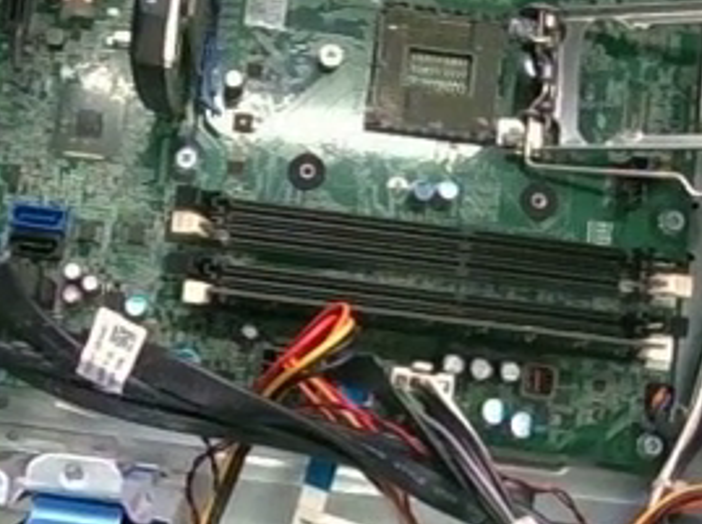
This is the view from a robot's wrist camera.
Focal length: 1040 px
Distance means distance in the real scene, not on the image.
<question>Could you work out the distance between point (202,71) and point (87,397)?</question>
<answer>12.1cm.</answer>
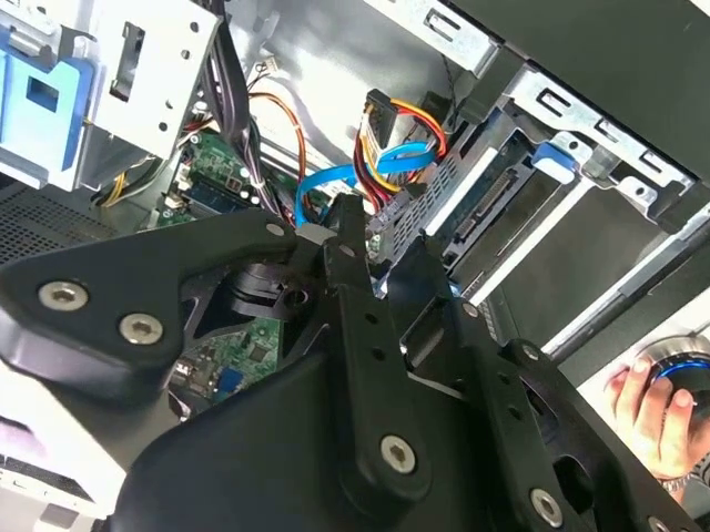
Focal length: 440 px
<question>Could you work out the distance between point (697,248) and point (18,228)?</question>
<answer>38.0cm.</answer>
